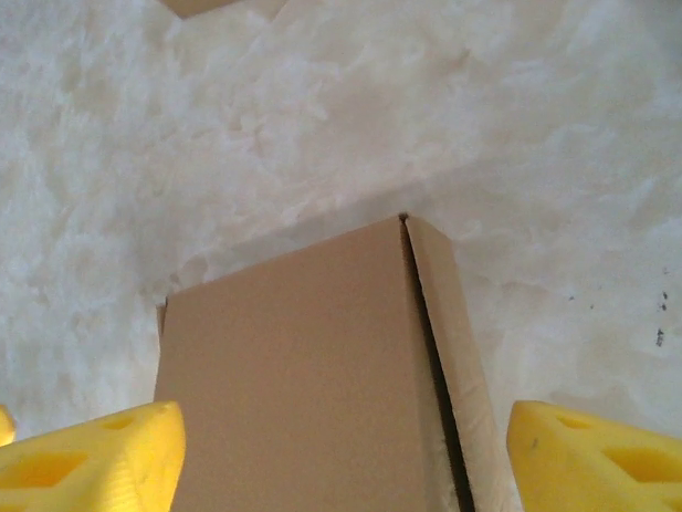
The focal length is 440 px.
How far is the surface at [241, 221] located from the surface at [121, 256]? approx 13.3 cm
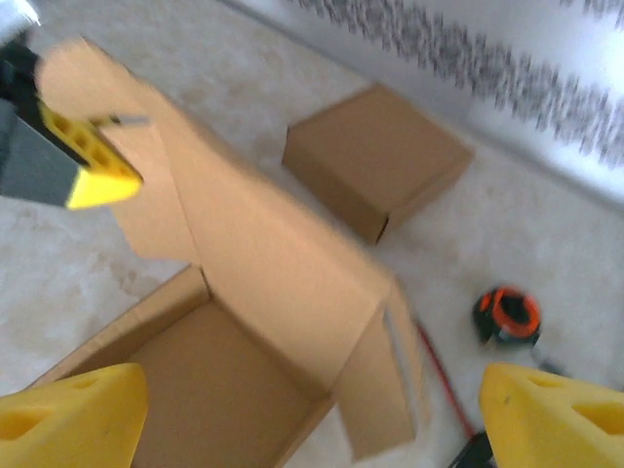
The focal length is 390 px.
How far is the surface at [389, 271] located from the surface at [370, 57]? approx 35.7 cm
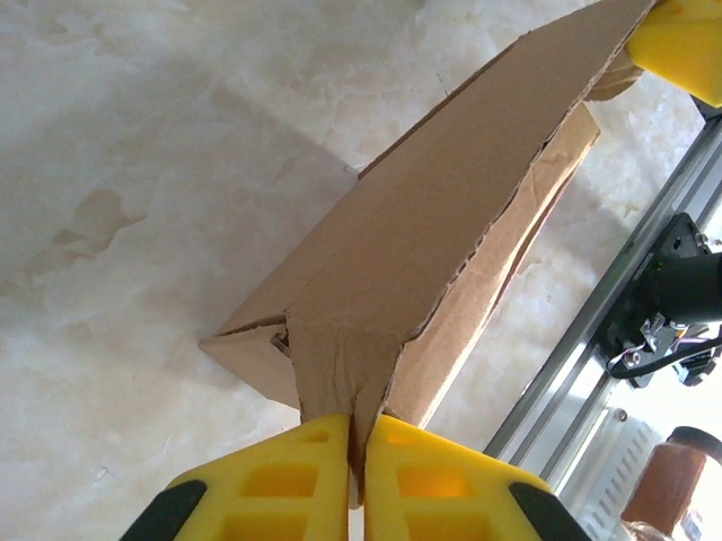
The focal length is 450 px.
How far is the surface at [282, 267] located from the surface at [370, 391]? approx 18.5 cm
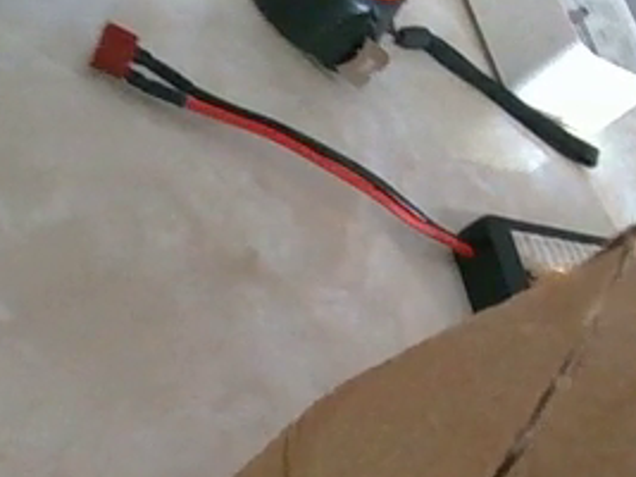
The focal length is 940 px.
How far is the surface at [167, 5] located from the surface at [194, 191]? approx 7.2 cm
